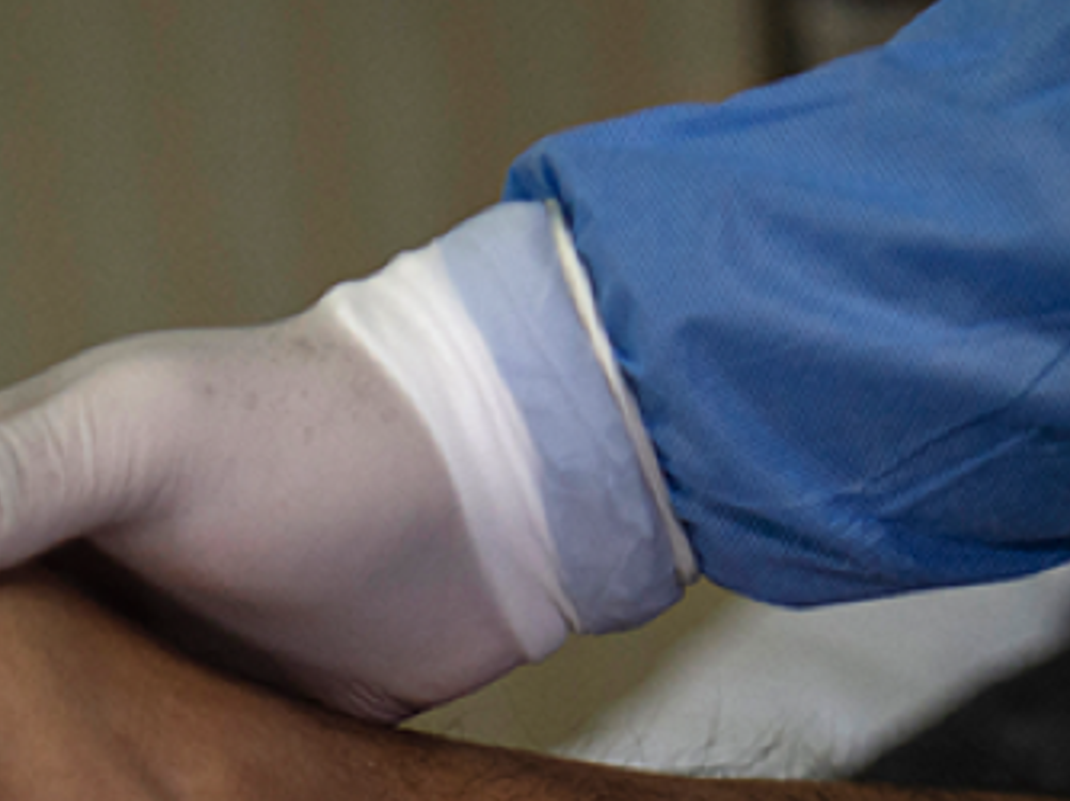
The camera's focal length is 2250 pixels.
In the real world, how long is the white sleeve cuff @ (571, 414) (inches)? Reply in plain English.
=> The longest visible dimension of the white sleeve cuff @ (571, 414) is 3.7 inches.
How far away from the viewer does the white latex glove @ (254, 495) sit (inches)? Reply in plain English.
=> The white latex glove @ (254, 495) lies at roughly 17.4 inches from the camera.
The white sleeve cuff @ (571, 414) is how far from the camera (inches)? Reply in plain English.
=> The depth of the white sleeve cuff @ (571, 414) is 18.7 inches.
